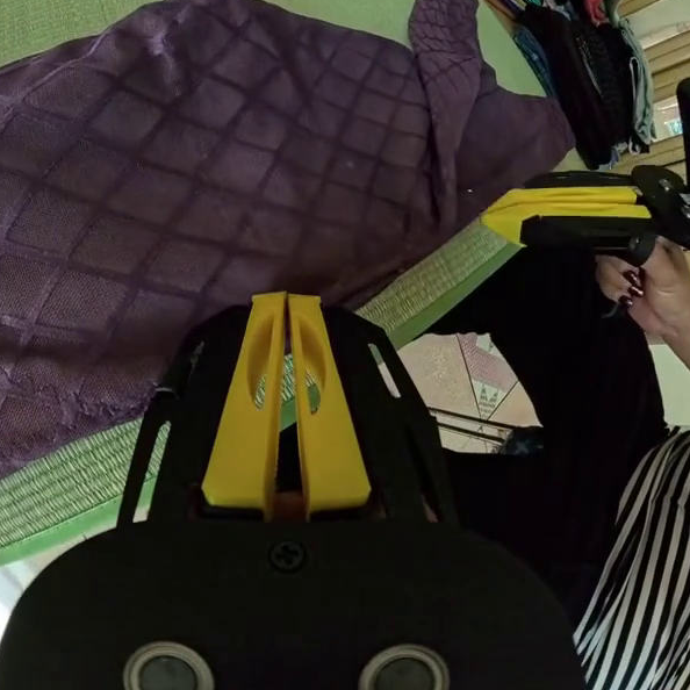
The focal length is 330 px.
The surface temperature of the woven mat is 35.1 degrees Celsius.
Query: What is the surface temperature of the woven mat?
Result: The surface temperature of the woven mat is 35.1 degrees Celsius.
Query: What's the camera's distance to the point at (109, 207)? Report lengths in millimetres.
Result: 150 mm
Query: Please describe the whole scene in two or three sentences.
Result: A purple garment with a diamond pattern is spread on a green woven mat, and a black gripper with yellow fingers is in the foreground. At the right, a person wearing black and white stripes holds a second gripper of similar appearance. Several garments are visible in the upper right corner.
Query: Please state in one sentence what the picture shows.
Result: The picture shows a black and yellow gripper in front of a purple garment laid on a green woven mat, with a person holding a similar gripper at the right.
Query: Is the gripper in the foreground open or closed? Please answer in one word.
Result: Closed
